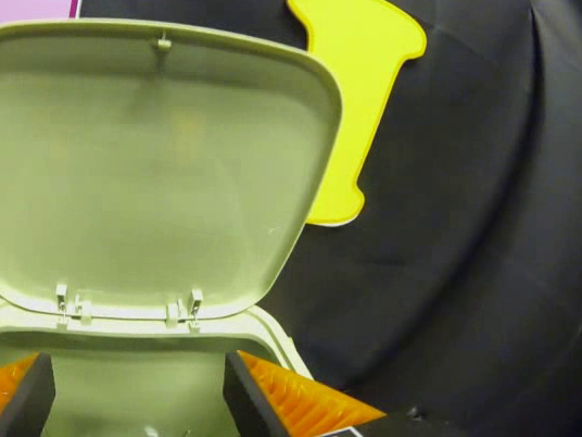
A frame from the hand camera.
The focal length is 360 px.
If I'm looking through this camera, how far away is the point at 90,270?
The point at 90,270 sits about 176mm away.
Estimate how far the raised lid at pixel 137,159 lies from the point at 405,124 in the physical scene.
approx 344mm
ok so the raised lid at pixel 137,159 and the point at 245,262, which one is further away from the camera in this shot
The point at 245,262 is further away.
Which is closer to where the photo was taken from, the bin at pixel 116,375 or the point at 344,145?
Closer: the bin at pixel 116,375
Tell me which of the point at 342,353 and the point at 336,276 sits nearer to the lens.
That's the point at 336,276.
Report the point-to-point distance between the point at 245,262 and the bin at pixel 116,375.
169mm
